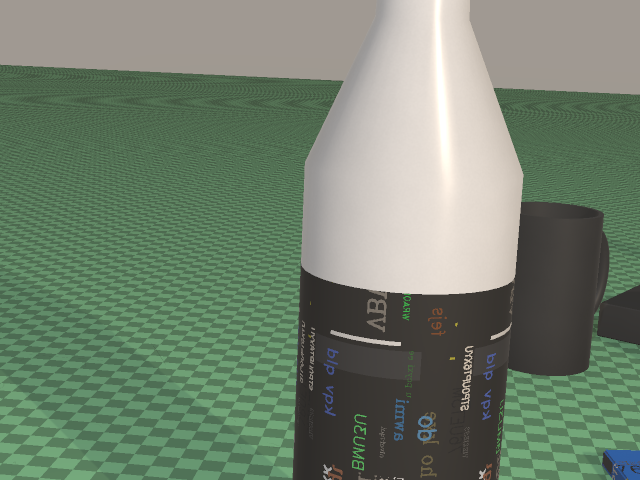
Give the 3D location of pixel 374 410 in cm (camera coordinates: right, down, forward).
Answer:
(1.8, 5.6, 33.4)

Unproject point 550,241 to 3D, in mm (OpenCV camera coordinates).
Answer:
(158, 1, 694)

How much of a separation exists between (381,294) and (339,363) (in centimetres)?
2.9

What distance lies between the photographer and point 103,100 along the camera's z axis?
305.4cm

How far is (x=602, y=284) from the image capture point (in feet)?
2.54

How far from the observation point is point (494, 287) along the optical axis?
0.34m

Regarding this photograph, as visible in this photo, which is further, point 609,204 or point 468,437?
point 609,204

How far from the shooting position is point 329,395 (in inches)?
13.47

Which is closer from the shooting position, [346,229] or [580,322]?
[346,229]

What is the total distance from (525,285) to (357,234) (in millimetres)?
405

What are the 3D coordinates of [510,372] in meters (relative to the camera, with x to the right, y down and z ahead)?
(0.135, 0.094, 0.717)

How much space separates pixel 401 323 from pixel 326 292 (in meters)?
0.03

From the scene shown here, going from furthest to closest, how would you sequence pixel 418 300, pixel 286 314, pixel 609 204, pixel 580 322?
1. pixel 609 204
2. pixel 286 314
3. pixel 580 322
4. pixel 418 300

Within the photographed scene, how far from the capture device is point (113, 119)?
8.096 feet

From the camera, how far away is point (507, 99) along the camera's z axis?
3.96 metres

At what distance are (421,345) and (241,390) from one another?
0.35 m

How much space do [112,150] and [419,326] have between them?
160.9 cm

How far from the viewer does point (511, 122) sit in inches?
113.14

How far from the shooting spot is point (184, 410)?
0.62 meters

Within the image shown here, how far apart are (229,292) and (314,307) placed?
563 millimetres

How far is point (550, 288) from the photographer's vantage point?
27.57 inches

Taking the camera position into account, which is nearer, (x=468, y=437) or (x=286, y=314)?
(x=468, y=437)

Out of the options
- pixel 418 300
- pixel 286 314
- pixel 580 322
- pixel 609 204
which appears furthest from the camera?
pixel 609 204
